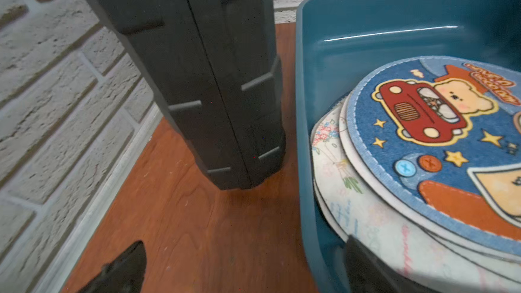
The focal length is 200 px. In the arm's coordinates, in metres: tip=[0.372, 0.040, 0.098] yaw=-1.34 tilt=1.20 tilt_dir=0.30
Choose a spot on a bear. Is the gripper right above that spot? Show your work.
Bear: pixel (464, 96)
Going straight down, the gripper lands at: (267, 275)
Gap right in the image ≈ 0.189 m
Gap up in the image ≈ 0.112 m
Image right, in the arm's axes = (cos(yaw), sin(yaw)) = (cos(-1.34), sin(-1.34)) = (0.229, -0.973)
Image up, in the arm's axes = (-sin(yaw), cos(yaw)) = (0.973, 0.229)
Move = gap right * image right + gap up * image up = 0.189 * (0.229, -0.973) + 0.112 * (0.973, 0.229) = (0.152, -0.158) m
Goal = tip + move = (0.372, 0.040) + (0.152, -0.158) = (0.524, -0.118) m
Length of the move = sqrt(0.152^2 + (-0.158)^2) = 0.219 m
Lined up (within 0.02 m)? 0.219 >= 0.02, so no
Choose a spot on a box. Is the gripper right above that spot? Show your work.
Box: pixel (207, 71)
Going straight down, the gripper lands at: (267, 275)
Gap right in the image ≈ -0.009 m
Gap up in the image ≈ 0.054 m
Image right, in the arm's axes = (cos(yaw), sin(yaw)) = (cos(-1.34), sin(-1.34)) = (0.229, -0.973)
Image up, in the arm's axes = (-sin(yaw), cos(yaw)) = (0.973, 0.229)
Move = gap right * image right + gap up * image up = -0.009 * (0.229, -0.973) + 0.054 * (0.973, 0.229) = (0.050, 0.021) m
Goal = tip + move = (0.372, 0.040) + (0.050, 0.021) = (0.422, 0.061) m
Length of the move = sqrt(0.050^2 + 0.021^2) = 0.054 m
Lined up (within 0.02 m)? 0.054 >= 0.02, so no
